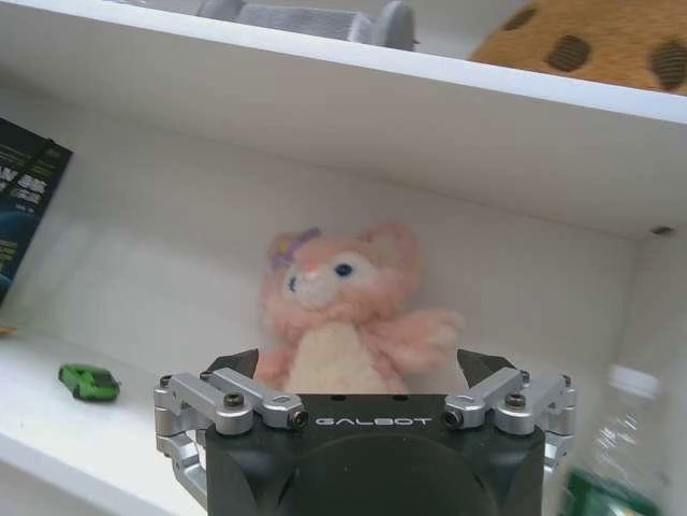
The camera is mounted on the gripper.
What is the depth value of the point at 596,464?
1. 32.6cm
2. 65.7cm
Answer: 1
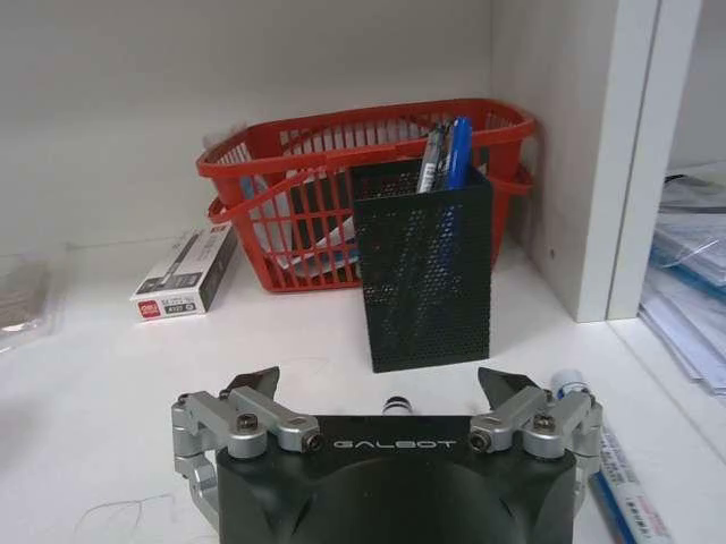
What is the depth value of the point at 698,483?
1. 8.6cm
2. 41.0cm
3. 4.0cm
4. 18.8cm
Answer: 4
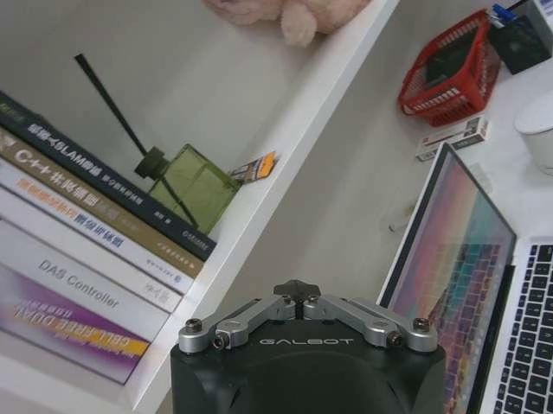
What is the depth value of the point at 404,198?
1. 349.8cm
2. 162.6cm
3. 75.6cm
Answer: 3
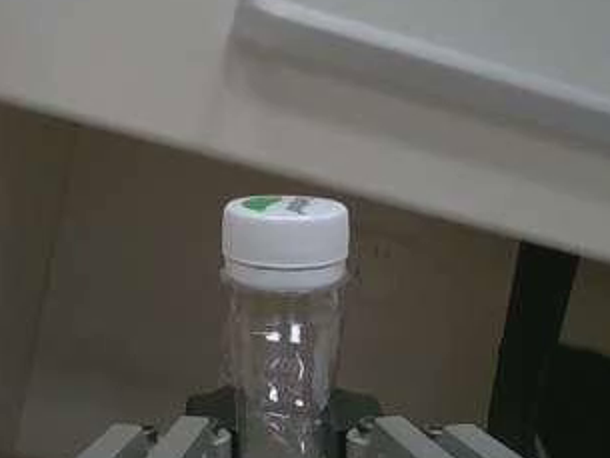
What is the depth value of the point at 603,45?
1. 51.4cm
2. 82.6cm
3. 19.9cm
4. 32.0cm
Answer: 4
